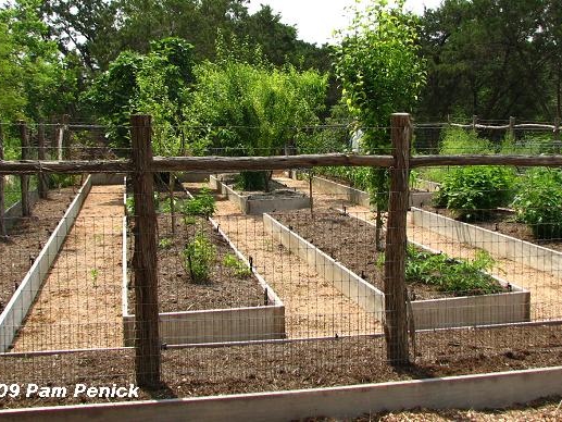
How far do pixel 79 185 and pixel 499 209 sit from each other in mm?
11197

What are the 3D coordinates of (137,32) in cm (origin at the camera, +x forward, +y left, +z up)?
(3780, 768, 958)

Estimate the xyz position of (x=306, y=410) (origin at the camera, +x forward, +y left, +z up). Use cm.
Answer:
(495, -18, -141)

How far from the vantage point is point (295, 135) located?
18764mm

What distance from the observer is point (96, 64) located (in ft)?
135

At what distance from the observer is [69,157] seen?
19.2 m

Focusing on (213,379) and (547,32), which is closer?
(213,379)

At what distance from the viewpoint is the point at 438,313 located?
7216 millimetres

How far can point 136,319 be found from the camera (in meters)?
5.20

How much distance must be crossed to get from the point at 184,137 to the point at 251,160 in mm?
7066

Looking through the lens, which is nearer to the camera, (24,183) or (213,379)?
(213,379)

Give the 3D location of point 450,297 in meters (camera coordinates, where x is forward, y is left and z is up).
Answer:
(7.37, -1.80, -0.92)

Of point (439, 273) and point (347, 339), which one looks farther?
point (439, 273)

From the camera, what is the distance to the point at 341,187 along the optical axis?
18.1 metres

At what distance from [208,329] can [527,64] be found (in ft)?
96.4

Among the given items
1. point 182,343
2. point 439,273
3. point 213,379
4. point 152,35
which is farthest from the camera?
point 152,35

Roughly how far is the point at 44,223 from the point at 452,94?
24.8 m

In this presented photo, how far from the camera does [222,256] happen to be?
31.7 ft

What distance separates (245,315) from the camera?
6.92 m

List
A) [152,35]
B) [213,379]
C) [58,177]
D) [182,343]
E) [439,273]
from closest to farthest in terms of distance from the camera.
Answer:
[213,379]
[182,343]
[439,273]
[58,177]
[152,35]

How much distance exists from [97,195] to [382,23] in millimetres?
11713

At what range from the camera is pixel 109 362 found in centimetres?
556

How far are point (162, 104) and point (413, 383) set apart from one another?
8.47m
